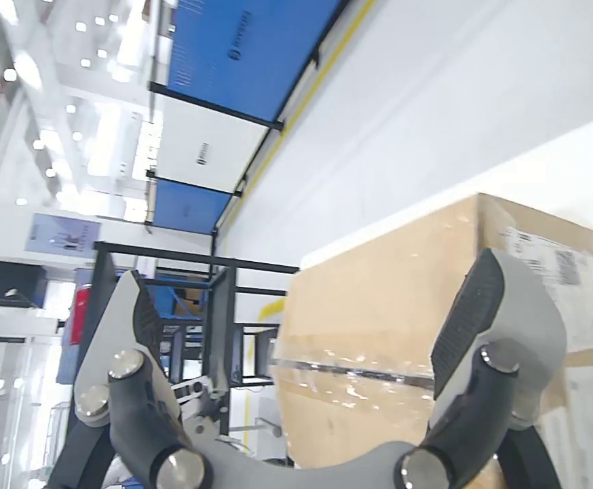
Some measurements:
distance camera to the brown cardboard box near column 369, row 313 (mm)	281
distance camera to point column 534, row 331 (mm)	71
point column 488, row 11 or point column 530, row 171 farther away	point column 488, row 11
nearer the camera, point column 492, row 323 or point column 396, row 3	point column 492, row 323
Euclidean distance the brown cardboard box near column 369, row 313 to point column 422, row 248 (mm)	77
